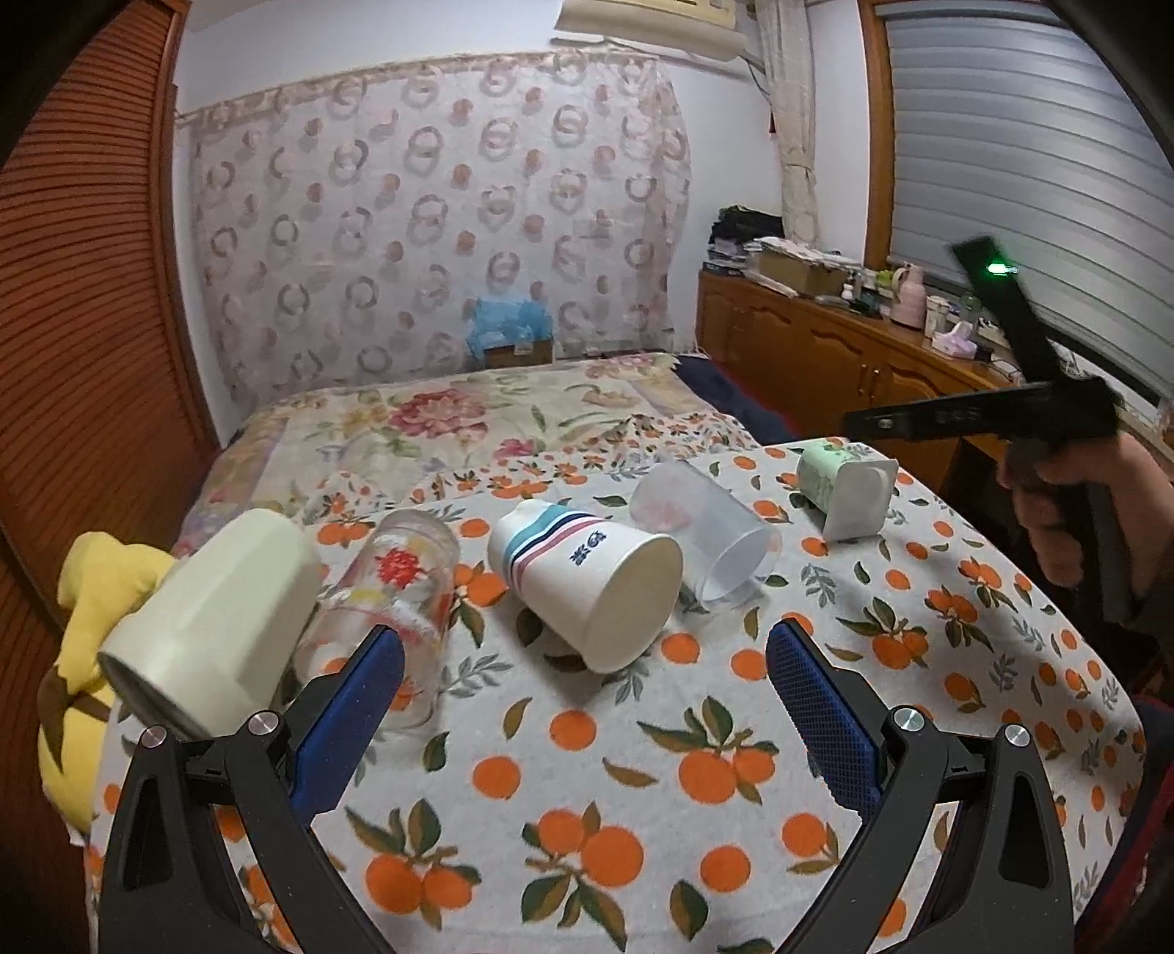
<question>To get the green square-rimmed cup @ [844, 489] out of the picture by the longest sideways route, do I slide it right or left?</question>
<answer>left</answer>
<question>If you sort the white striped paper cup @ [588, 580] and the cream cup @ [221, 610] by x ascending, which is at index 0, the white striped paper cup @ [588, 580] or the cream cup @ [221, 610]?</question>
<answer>the cream cup</answer>
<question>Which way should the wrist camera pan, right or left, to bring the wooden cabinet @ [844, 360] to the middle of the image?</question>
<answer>right</answer>
